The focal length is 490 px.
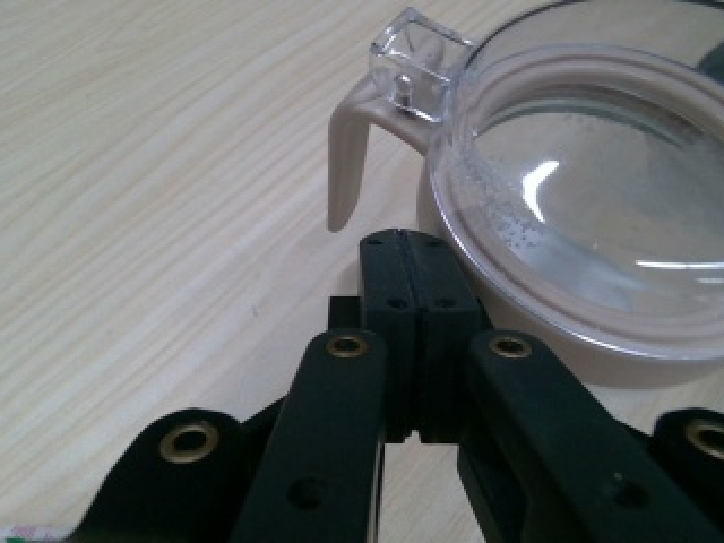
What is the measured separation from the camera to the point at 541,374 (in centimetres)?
6.8

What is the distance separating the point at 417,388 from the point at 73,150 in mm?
209

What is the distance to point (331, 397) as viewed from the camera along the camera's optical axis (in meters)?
0.07

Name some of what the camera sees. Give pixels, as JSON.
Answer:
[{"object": "beige latch", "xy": [349, 152]}]

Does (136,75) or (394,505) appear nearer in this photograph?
(394,505)

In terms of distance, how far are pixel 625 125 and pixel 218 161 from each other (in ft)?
0.54

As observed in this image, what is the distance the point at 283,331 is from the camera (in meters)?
0.18

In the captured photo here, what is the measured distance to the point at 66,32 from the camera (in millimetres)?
261

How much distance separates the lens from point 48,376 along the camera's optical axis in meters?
0.17

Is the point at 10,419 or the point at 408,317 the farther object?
the point at 10,419

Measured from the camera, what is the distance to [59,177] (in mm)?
214

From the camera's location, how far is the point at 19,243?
0.20 metres

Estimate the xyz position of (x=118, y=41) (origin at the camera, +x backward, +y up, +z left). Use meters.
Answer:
(-0.258, 0.121, 0.128)

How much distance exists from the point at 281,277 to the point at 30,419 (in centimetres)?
9.7

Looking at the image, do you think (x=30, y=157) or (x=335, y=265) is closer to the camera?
(x=335, y=265)

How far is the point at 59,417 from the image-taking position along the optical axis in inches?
6.50

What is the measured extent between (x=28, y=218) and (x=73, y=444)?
10.0 cm

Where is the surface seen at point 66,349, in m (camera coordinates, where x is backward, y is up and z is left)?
(-0.177, -0.028, 0.106)
